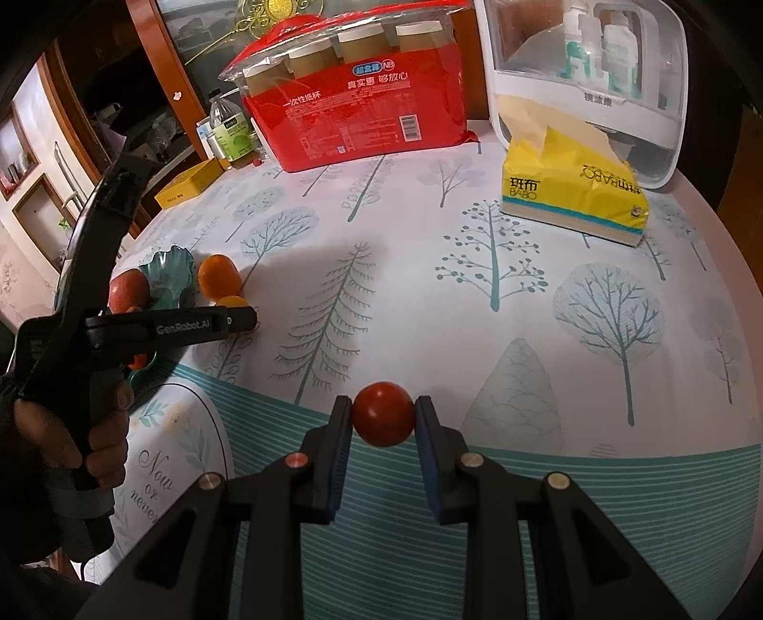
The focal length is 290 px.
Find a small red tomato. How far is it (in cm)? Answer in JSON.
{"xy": [382, 408], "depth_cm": 11.2}
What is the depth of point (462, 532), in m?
0.116
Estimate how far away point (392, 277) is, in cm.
21.8
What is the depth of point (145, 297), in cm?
27.5
